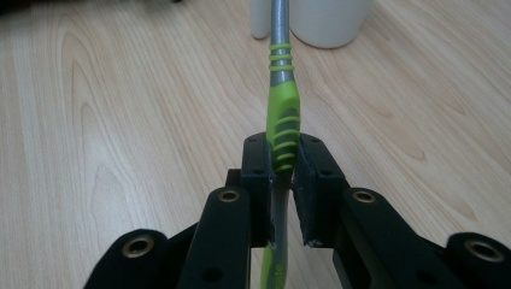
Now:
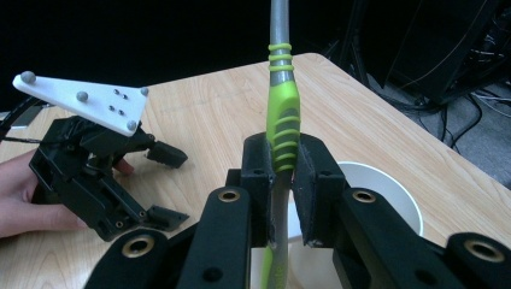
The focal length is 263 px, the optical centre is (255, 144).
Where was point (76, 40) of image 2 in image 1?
out of view
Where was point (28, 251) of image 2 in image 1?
[42, 12]
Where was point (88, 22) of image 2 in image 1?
out of view
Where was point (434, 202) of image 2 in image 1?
out of view
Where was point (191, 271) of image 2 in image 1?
on the gripper
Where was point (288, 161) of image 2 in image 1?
moved
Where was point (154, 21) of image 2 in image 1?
out of view
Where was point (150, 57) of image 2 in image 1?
out of view
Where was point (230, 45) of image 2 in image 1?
out of view
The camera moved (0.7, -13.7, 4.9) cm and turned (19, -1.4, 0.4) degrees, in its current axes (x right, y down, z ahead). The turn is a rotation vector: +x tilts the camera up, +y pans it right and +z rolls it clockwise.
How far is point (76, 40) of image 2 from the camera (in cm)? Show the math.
In image 1: out of view, so can't triangulate
Depth by eye ≈ 66.5 cm
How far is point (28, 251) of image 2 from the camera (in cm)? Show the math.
In image 1: (42, 12)
Lens distortion: small
Without the rotation = (42, 12) rotated by (-19, 1.4, -0.4) degrees = (72, 111)
Parallax in y = 111 - 251 = -140 px
Pixels from centre = 111 - 144 = -33 px
Depth = (focal length × move down - pixels from centre × move ahead) / parallax = (263 × (-13.7) - (-33) × 4.9) / (-140) = (-3603.1 - (-161.7)) / (-140) = -3441.4 / (-140) = 24.6 cm
